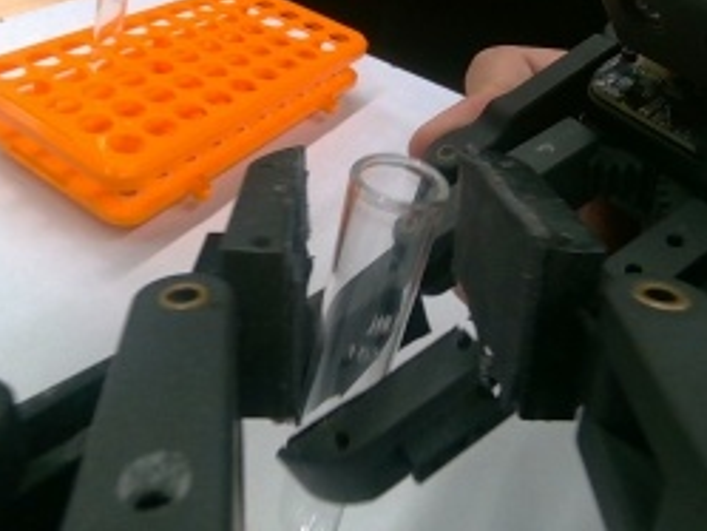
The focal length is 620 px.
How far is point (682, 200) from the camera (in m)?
0.120
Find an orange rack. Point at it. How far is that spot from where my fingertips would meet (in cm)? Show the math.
Where the fingertips would meet: at (374, 201), depth ≈ 11.2 cm
Orange rack: at (132, 112), depth ≈ 32.8 cm
Ahead = object depth - fingertip depth = 32.8 - 11.2 = 21.6 cm
Right of the fingertips ≈ -11.0 cm
Down from the fingertips ≈ -4.4 cm
Total distance = sqrt(ahead^2 + right^2 + down^2) = sqrt(21.6^2 + (-11.0)^2 + (-4.4)^2) = 24.6 cm
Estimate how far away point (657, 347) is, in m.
0.062
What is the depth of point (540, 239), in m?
0.075
